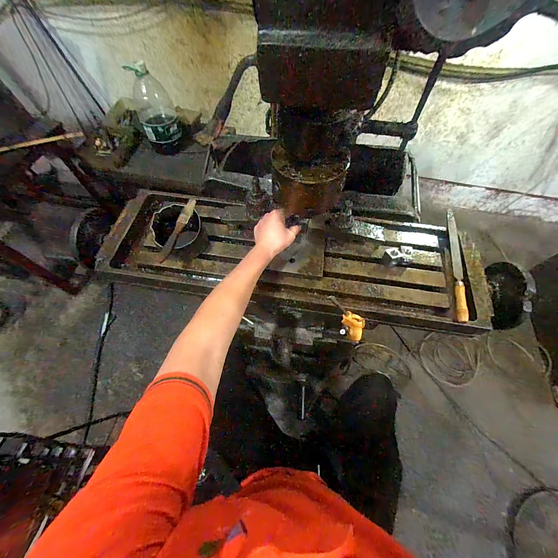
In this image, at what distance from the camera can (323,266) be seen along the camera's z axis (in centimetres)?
52.0

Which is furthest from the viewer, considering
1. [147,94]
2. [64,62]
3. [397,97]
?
[64,62]

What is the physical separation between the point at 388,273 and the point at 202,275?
0.392 m

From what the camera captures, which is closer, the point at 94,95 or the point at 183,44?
the point at 183,44

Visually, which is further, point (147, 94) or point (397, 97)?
point (397, 97)

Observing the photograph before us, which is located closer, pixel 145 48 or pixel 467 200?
pixel 145 48

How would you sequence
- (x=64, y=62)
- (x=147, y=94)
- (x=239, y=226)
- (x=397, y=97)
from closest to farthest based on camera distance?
(x=239, y=226), (x=147, y=94), (x=397, y=97), (x=64, y=62)

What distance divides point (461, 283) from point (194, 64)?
5.405ft

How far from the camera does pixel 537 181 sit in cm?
153.1

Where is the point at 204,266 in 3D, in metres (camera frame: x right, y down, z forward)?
(-0.155, -0.025, 0.525)

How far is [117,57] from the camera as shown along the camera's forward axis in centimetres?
137.8

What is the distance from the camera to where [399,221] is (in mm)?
595

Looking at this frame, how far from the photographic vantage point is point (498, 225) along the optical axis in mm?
1819

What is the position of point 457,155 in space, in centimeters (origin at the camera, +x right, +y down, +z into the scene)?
(105.0, -72.7, 147.2)

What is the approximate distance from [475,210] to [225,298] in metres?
2.126

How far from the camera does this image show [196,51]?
129.2 centimetres

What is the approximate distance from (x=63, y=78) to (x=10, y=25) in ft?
0.823

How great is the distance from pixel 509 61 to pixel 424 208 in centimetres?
86.2

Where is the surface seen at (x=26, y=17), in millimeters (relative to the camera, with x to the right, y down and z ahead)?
(-1295, -1339, 1285)

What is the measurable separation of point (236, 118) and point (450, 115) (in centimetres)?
117.8

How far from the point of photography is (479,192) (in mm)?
1693

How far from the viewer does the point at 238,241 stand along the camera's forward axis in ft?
1.883

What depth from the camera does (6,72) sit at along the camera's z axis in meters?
1.400
